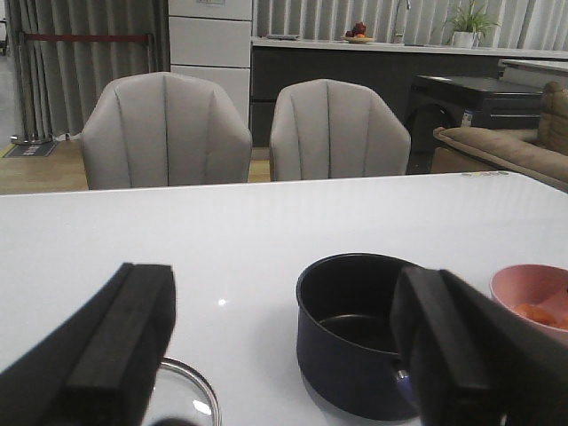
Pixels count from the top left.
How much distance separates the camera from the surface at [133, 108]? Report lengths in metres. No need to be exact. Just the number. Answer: 1.29
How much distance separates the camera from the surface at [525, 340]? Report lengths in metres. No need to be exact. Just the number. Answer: 0.07
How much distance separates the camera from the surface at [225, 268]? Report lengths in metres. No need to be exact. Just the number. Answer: 0.63
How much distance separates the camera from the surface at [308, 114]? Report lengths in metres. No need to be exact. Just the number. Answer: 1.42
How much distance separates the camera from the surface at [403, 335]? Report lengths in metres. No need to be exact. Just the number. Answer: 0.10
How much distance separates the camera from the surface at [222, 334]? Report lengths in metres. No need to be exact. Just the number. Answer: 0.50
